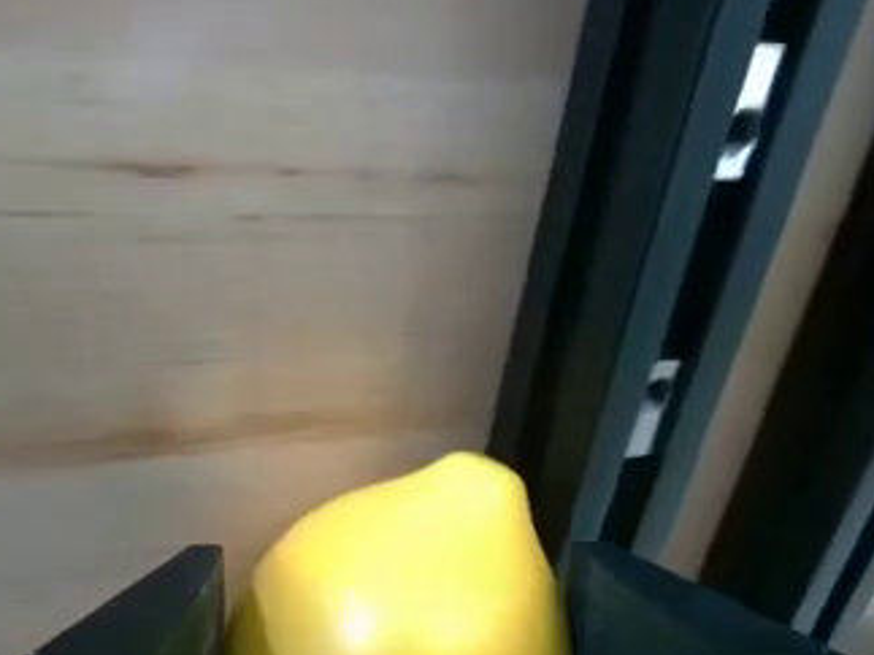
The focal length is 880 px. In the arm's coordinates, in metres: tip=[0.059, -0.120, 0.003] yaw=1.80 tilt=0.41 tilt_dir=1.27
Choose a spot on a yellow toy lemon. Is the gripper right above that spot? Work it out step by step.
Yellow toy lemon: pixel (399, 637)
Where the gripper would land: (412, 572)
Offset right in the image: about -0.006 m
Offset up in the image: about -0.001 m
Image right, in the arm's axes = (cos(yaw), sin(yaw)) = (cos(1.80), sin(1.80)) = (-0.227, 0.974)
Image up, in the arm's axes = (-sin(yaw), cos(yaw)) = (-0.974, -0.227)
Move = offset right * image right + offset up * image up = -0.006 * (-0.227, 0.974) + (-0.001) * (-0.974, -0.227) = (0.002, -0.006) m
Target = tip + move = (0.059, -0.120) + (0.002, -0.006) = (0.061, -0.126) m
Length of the move = sqrt(0.002^2 + (-0.006)^2) = 0.006 m
Lined up (within 0.02 m)? 0.006 < 0.02, so yes
